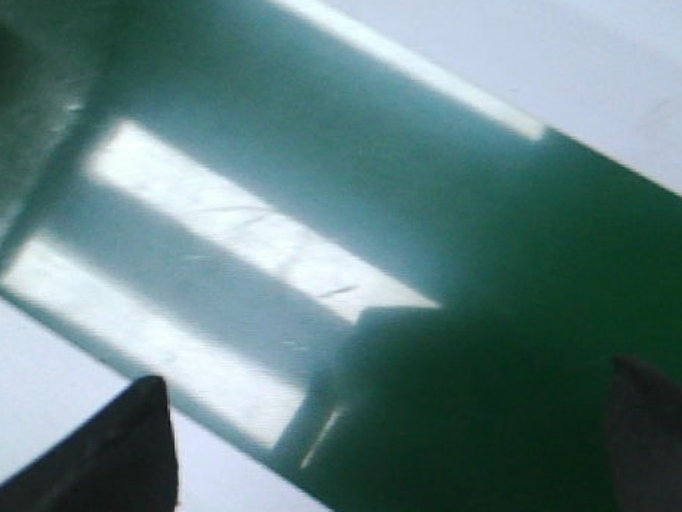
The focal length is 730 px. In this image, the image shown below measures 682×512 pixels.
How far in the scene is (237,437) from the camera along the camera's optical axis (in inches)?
9.51

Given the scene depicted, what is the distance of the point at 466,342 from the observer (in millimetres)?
237

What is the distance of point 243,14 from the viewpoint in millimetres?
256

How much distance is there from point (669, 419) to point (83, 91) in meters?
0.23

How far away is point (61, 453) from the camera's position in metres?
0.09

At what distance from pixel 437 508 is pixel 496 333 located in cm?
5.8

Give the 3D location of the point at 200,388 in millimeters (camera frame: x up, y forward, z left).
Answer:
(-43, 244, 46)

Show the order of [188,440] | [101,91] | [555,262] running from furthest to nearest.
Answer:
1. [188,440]
2. [101,91]
3. [555,262]

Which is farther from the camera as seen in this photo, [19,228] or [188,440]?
[188,440]

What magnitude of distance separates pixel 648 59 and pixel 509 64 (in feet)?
0.20

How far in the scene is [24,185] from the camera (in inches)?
10.15

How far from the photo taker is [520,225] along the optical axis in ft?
0.78

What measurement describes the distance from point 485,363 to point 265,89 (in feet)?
0.39

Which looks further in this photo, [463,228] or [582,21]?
[582,21]

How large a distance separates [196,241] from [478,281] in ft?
0.31

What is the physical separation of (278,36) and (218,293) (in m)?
0.09

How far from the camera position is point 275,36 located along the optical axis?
0.25 metres

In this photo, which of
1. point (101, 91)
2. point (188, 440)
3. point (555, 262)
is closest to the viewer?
point (555, 262)

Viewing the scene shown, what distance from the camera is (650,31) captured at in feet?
1.02

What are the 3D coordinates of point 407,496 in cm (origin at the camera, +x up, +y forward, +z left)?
(-7.6, 23.4, -2.1)

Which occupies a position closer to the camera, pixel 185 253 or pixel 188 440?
pixel 185 253

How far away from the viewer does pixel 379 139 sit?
0.25 m

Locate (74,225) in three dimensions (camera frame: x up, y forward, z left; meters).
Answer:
(0.011, 0.254, 0.090)
